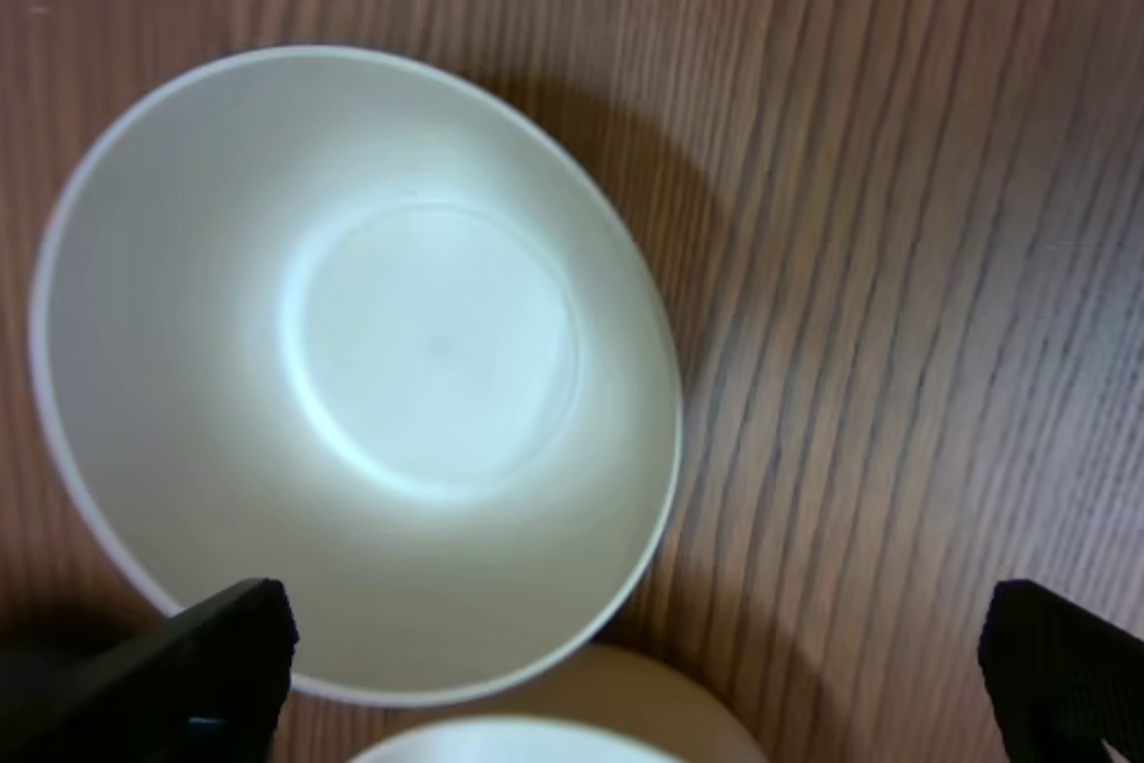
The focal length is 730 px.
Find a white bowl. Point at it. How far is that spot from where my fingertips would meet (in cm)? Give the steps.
Where the fingertips would meet: at (624, 623), depth ≈ 9.5 cm
White bowl: at (353, 371), depth ≈ 24.4 cm
Ahead = object depth - fingertip depth = 24.4 - 9.5 = 14.9 cm
Right of the fingertips ≈ -9.1 cm
Down from the fingertips ≈ -3.0 cm
Total distance = sqrt(ahead^2 + right^2 + down^2) = sqrt(14.9^2 + (-9.1)^2 + (-3.0)^2) = 17.7 cm
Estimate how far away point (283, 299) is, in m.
0.238
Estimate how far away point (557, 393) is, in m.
0.235
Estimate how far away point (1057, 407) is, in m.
0.216
